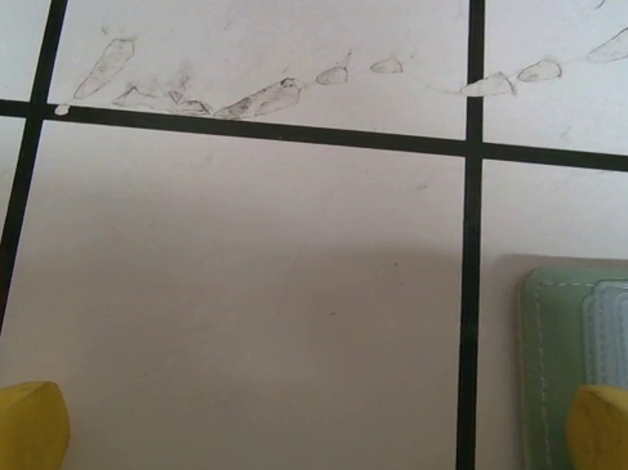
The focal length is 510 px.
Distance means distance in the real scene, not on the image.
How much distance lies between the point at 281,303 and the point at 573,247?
6.5cm

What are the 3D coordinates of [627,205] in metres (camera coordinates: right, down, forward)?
(0.070, -0.007, 0.114)

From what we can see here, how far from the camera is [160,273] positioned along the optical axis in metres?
0.109

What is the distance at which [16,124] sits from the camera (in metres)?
0.114

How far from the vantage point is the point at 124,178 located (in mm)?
112

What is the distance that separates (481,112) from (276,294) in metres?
0.062

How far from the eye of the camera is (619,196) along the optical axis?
0.114m

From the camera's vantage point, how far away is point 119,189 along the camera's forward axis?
4.39 inches

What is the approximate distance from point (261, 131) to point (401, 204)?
1.39 inches

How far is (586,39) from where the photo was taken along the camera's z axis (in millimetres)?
121

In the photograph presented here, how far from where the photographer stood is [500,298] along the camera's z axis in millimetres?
109

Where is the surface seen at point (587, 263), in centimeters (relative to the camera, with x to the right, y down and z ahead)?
(6.0, 0.6, 11.1)

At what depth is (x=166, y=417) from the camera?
0.340 ft

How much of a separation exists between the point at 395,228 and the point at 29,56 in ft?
0.307

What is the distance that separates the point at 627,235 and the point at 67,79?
0.430 ft

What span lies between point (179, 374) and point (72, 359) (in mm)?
22

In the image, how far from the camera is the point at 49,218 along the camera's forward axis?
0.361 ft

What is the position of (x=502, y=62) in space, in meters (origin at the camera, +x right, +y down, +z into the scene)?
(0.044, -0.041, 0.119)
